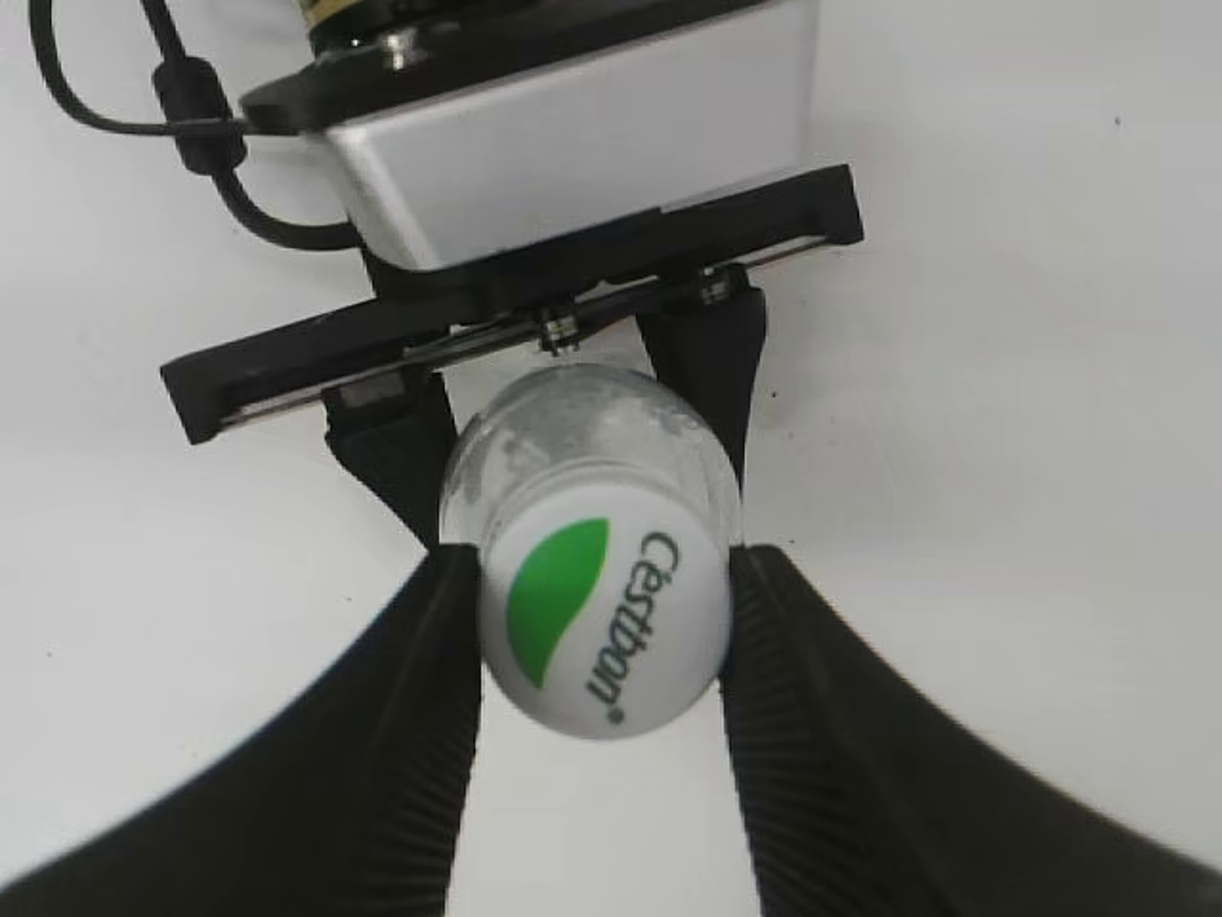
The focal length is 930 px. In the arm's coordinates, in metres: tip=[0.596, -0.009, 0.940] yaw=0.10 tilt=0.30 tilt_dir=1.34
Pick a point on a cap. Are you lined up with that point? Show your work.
Cap: at (602, 621)
Going straight down, the gripper lands at: (606, 619)
Error right in the picture ≈ -0.002 m
Error up in the picture ≈ 0.003 m
Picture right, in the arm's axes = (cos(yaw), sin(yaw)) = (cos(0.10), sin(0.10)) = (0.995, 0.100)
Picture up, in the arm's axes = (-sin(yaw), cos(yaw)) = (-0.100, 0.995)
Move = error right × picture right + error up × picture up = -0.002 × (0.995, 0.100) + 0.003 × (-0.100, 0.995) = (-0.002, 0.003) m
Target = tip + move = (0.596, -0.009) + (-0.002, 0.003) = (0.594, -0.006) m
Distance to move = √((-0.002)² + 0.003²) = 0.004 m
Lined up (within 0.02 m)? 0.004 < 0.02, so yes
